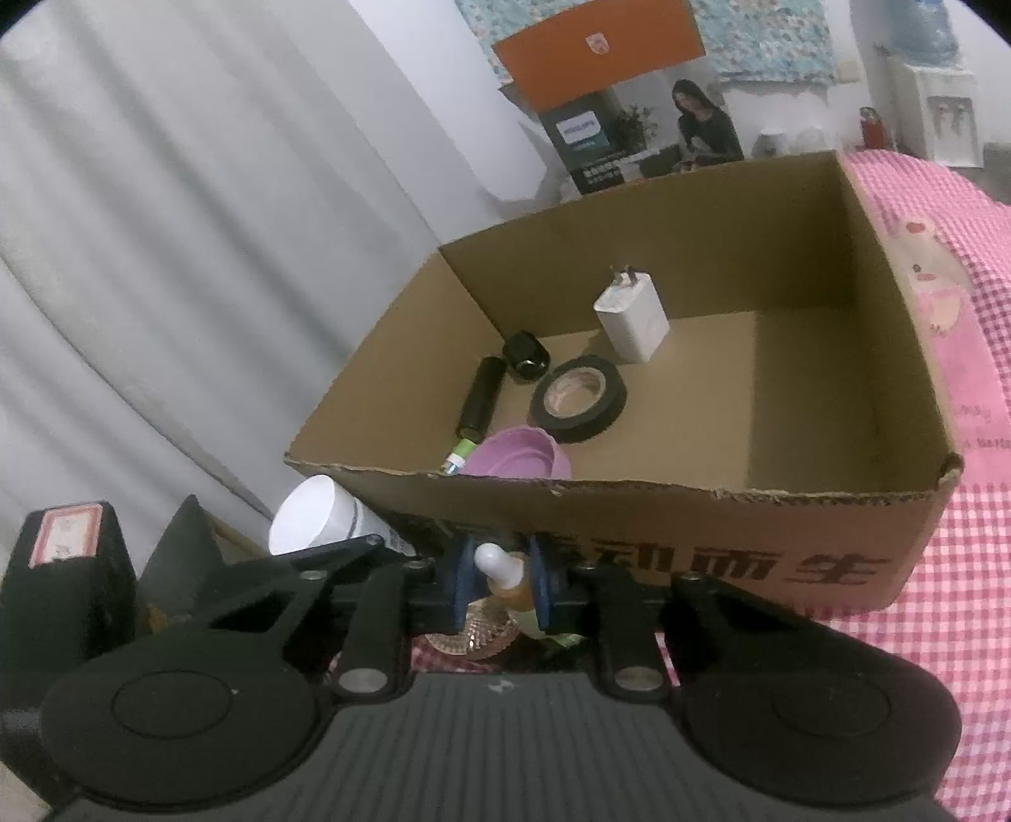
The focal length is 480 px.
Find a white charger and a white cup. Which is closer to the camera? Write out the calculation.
White charger: pixel (632, 317), depth ≈ 29.5 cm
White cup: pixel (316, 516), depth ≈ 21.1 cm
Compare the depths: 21.1 < 29.5
Answer: white cup
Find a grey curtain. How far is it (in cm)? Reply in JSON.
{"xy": [190, 253], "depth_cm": 91.1}
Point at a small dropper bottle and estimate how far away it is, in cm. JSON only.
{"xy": [503, 579], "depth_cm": 13.4}
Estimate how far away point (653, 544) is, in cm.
15.6
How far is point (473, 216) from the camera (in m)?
1.385
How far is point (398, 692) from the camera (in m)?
0.054
